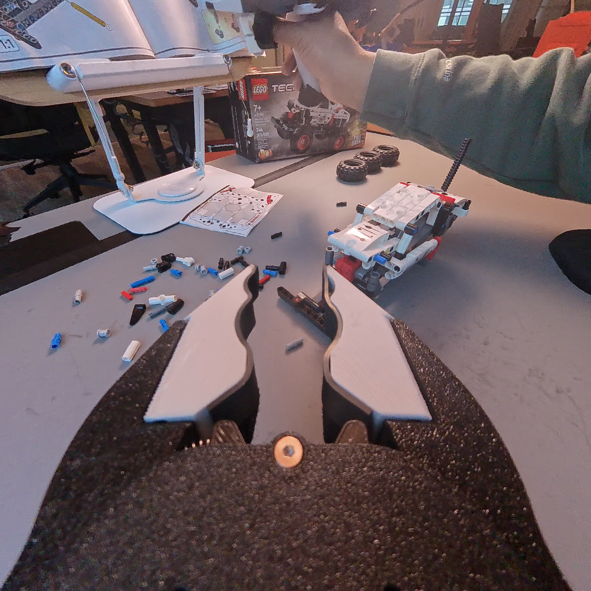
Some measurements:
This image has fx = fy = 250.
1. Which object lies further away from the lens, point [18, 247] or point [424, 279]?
point [18, 247]
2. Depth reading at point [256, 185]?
~44.4 cm
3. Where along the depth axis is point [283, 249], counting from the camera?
~31.1 cm
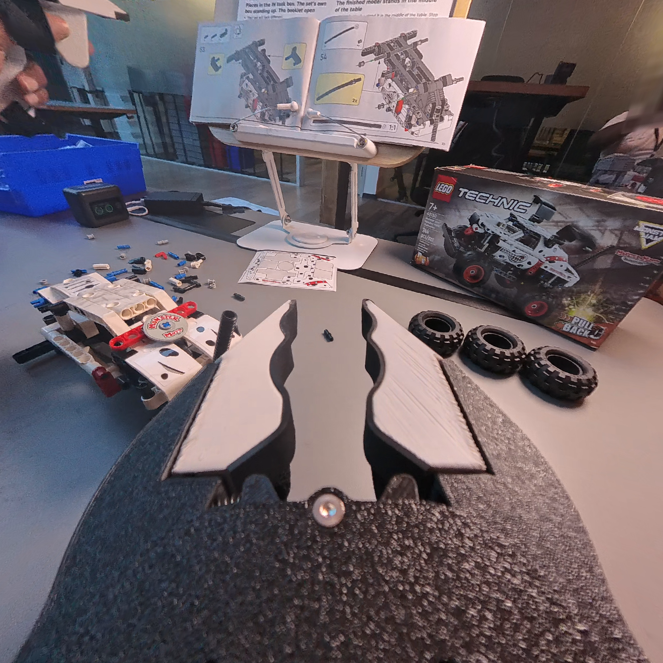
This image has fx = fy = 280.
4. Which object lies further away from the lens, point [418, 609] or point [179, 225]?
point [179, 225]
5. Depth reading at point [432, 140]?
~33.0 cm
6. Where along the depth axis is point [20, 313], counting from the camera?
~29.7 cm
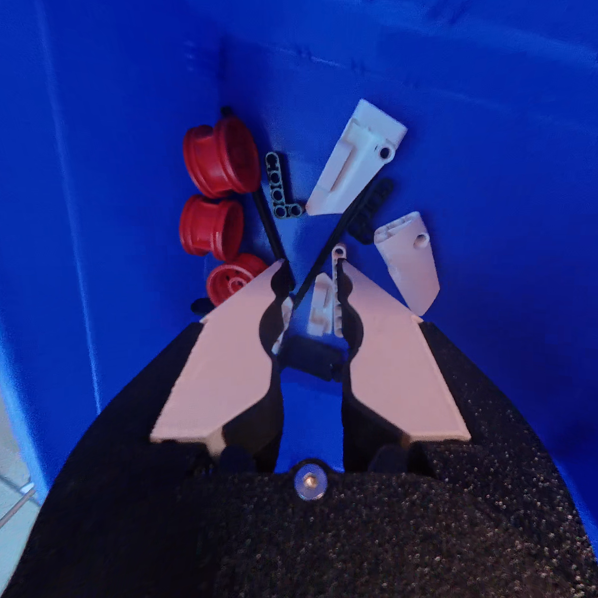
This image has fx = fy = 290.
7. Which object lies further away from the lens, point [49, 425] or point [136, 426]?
point [49, 425]
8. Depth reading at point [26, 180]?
~8.2 cm
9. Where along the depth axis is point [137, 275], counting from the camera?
~12.9 cm
